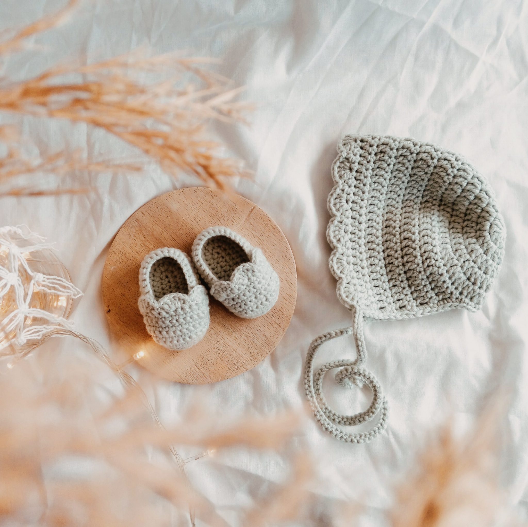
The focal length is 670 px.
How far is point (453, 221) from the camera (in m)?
0.637
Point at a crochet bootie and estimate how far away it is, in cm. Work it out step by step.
Pixel: (172, 299)
Edge pixels: (160, 249), (184, 348)
Size in pixels = sqrt((184 - 160)^2 + (348 - 249)^2) = 102 px
Real size: about 9.2 cm
Distance from the camera = focal length * real size / size in pixels = 670 * 9.2 / 102 = 60.4 cm
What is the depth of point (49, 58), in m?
0.603
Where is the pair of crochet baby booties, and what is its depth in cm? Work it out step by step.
Pixel: (190, 297)
Edge pixels: (140, 311), (267, 261)
Size in pixels = sqrt((267 - 140)^2 + (311 - 261)^2) = 136 px
Real size: about 12.4 cm
Distance from the camera = focal length * real size / size in pixels = 670 * 12.4 / 136 = 61.1 cm
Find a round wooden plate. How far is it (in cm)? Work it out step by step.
Pixel: (224, 326)
Edge pixels: (169, 193), (226, 378)
Size in pixels = sqrt((226 - 169)^2 + (378 - 193)^2) = 194 px
Real size: about 18.2 cm
Distance from the camera = focal length * real size / size in pixels = 670 * 18.2 / 194 = 62.9 cm
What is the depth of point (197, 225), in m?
0.634
